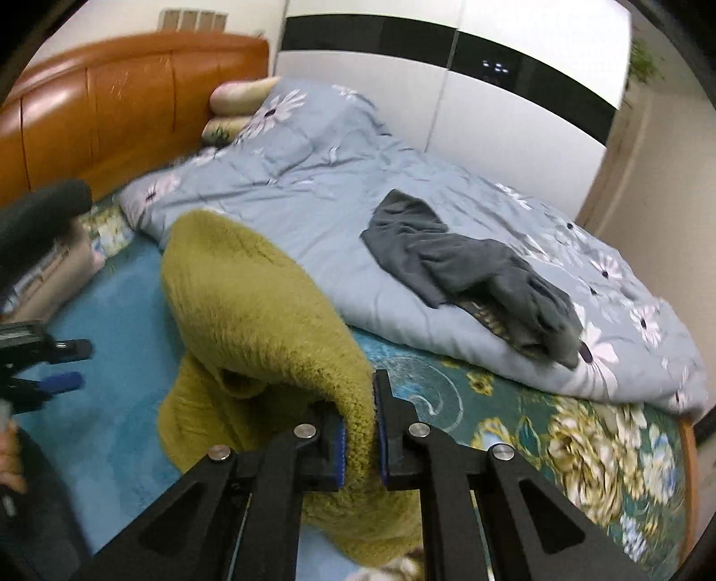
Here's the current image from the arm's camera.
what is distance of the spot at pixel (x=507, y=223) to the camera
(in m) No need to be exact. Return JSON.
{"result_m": 0.66}

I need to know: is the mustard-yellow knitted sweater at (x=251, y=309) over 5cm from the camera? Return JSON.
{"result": true}

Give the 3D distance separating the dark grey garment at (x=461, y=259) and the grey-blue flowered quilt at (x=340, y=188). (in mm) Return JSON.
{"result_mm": 407}

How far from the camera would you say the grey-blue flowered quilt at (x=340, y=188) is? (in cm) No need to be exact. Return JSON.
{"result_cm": 63}

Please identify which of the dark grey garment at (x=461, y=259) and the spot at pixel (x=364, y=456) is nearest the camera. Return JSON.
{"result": "spot at pixel (x=364, y=456)"}

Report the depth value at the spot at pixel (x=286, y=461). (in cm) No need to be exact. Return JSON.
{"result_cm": 6}

